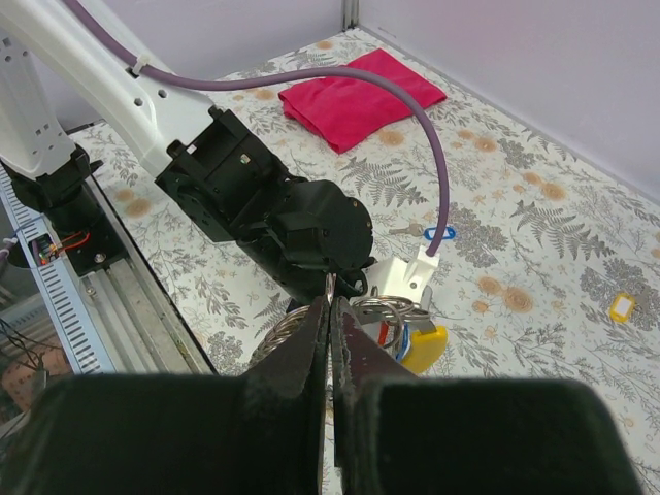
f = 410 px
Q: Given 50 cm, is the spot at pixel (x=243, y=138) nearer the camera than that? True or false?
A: true
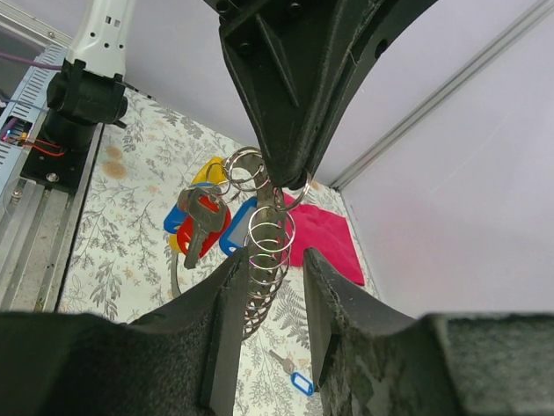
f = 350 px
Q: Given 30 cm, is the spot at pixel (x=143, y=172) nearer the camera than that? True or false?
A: false
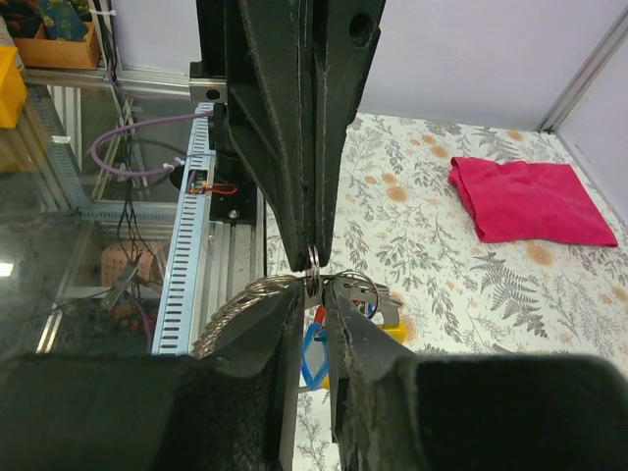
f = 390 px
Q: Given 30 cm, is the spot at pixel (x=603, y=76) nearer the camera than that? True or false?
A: false
